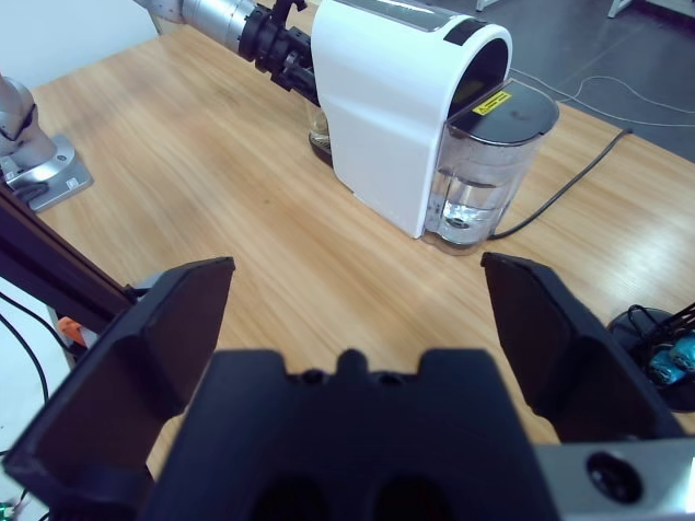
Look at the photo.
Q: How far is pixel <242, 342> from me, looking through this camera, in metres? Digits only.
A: 0.364
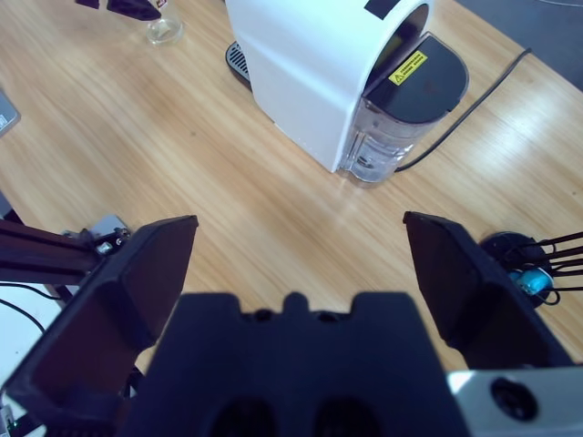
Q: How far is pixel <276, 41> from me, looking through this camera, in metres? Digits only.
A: 0.277
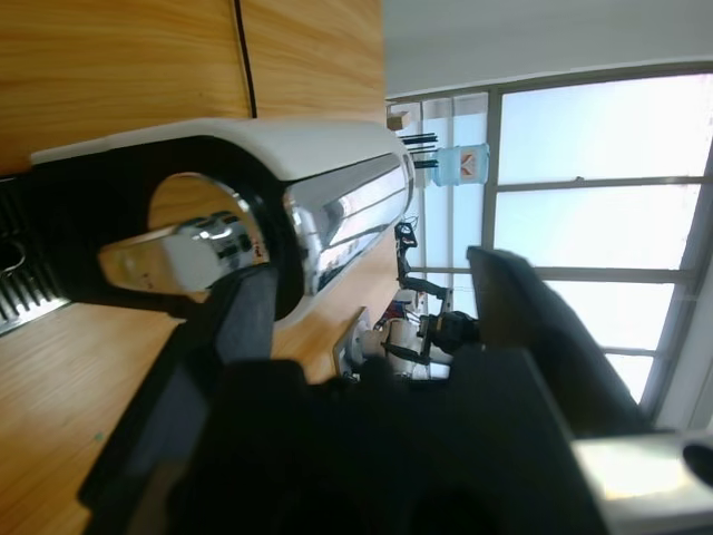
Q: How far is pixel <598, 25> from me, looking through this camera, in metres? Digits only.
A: 1.961
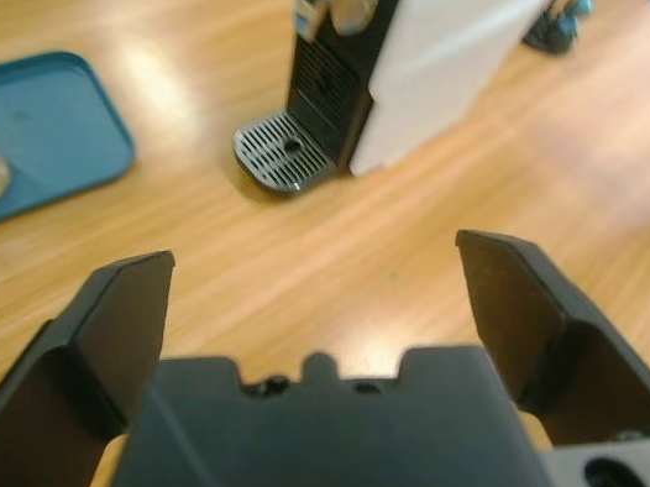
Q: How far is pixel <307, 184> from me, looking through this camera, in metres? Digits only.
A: 0.348
